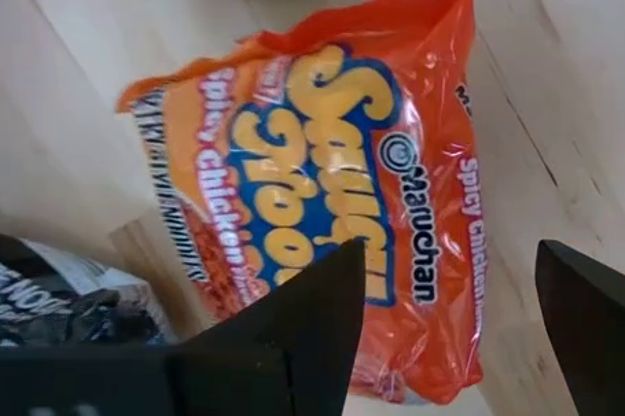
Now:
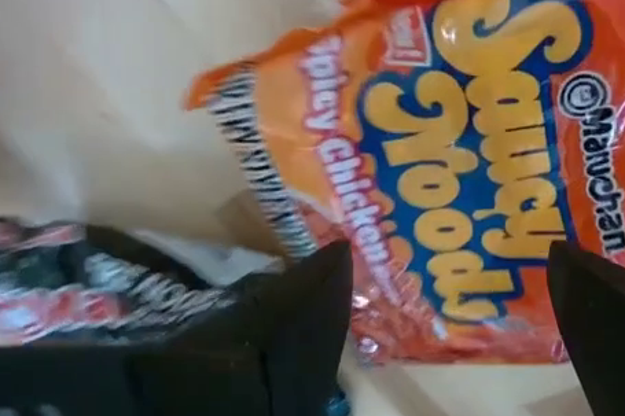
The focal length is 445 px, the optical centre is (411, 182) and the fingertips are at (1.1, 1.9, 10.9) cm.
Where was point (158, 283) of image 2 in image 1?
[27, 288]
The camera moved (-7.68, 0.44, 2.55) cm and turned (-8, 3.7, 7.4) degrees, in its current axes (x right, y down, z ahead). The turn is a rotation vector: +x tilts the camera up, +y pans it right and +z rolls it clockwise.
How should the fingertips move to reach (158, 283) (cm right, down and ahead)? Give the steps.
In image 1: (27, 288)
Lens distortion: small
Corrected for the turn = (27, 288) rotated by (8, -3.7, -7.4) degrees = (1, 280)
Disparity in x = 1 − 158 = -157 px
Pixels from centre = 1 − 411 = -410 px
Depth = (focal length × move right − pixels from centre × move ahead) ÷ disparity = (445 × (-7.68) − (-410) × 2.55) ÷ (-157) = (-3417.6 − (-1045.5)) ÷ (-157) = -2372.1 ÷ (-157) = 15.1 cm
Right of the camera = (x − centre x) × depth ÷ focal length = (158 − 411) × 15.1 ÷ 445 = -8.6 cm
Down from the camera = (y − centre y) × depth ÷ focal length = (283 − 182) × 15.1 ÷ 445 = 3.4 cm
Offset = (right, down, depth) − fingertips = (-8.6, 3.4, 15.1) − (1.1, 1.9, 10.9) = (-9.7, 1.5, 4.2) cm
Is that point where the fingertips would close? no
